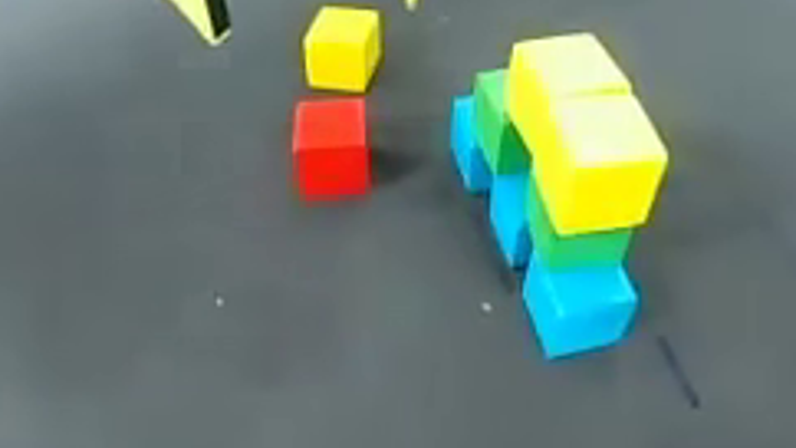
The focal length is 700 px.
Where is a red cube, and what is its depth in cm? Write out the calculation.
Location: (333, 166)
Opposite edges: (332, 100), (332, 199)
Size in the image = 199 - 100 = 99 px
Physical size: about 4.2 cm
Depth = focal length * physical size / size in the image = 700 * 4.2 / 99 = 29.7 cm
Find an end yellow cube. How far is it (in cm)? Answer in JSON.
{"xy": [560, 67], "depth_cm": 21.2}
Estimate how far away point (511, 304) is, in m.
0.267
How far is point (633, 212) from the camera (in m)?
0.208
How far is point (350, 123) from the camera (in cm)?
27.6
